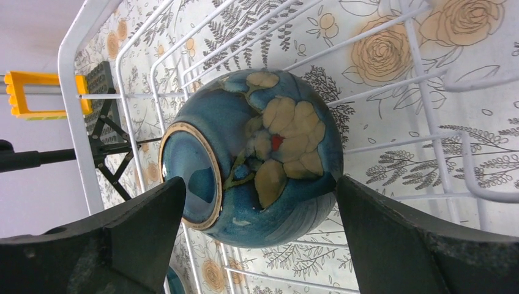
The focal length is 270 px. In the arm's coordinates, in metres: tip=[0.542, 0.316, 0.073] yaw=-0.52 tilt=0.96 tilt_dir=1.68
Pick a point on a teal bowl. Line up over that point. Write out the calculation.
Teal bowl: at (251, 148)
Where the gripper would land: (260, 182)
Error right in the picture ≈ 0.009 m, after correcting for the viewing angle (in raw pixels, the point is left of the landing spot)
Error up in the picture ≈ 0.022 m
Picture right, in the arm's axes = (cos(yaw), sin(yaw)) = (cos(-0.52), sin(-0.52)) = (0.868, -0.497)
Picture up, in the arm's axes = (-sin(yaw), cos(yaw)) = (0.497, 0.868)
Move = error right × picture right + error up × picture up = 0.009 × (0.868, -0.497) + 0.022 × (0.497, 0.868) = (0.019, 0.015) m
Target = tip + move = (0.542, 0.316) + (0.019, 0.015) = (0.561, 0.331) m
Length of the move = √(0.019² + 0.015²) = 0.024 m
Already lined up (within 0.02 m)? 0.024 ≥ 0.02, so no
